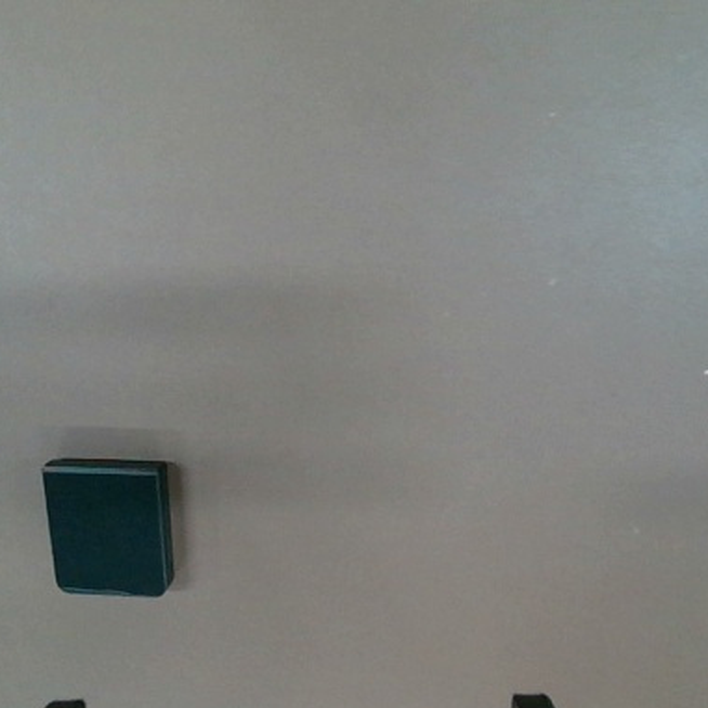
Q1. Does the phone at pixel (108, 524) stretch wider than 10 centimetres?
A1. no

